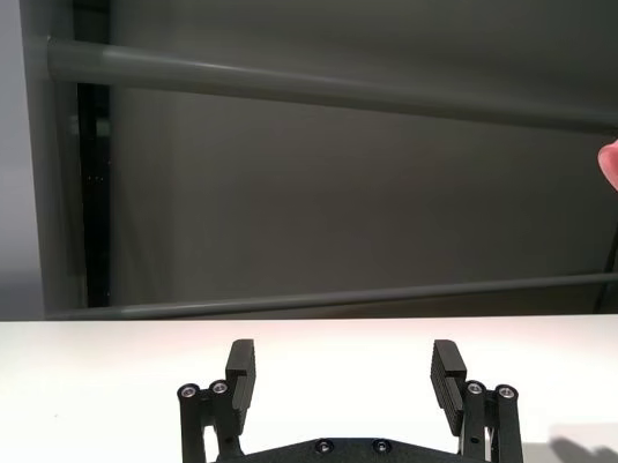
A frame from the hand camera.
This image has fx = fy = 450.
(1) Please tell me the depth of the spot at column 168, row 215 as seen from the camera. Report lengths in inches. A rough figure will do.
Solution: Approximately 33 inches.
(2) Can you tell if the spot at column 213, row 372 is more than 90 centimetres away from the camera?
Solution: No
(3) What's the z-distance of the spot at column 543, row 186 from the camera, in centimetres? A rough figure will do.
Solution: 110 centimetres, roughly.
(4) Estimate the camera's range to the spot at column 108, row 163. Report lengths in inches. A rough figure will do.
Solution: Around 32 inches.
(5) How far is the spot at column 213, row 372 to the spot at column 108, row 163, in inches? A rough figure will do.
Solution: I'd say 22 inches.
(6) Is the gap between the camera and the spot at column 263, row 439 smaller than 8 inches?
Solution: No
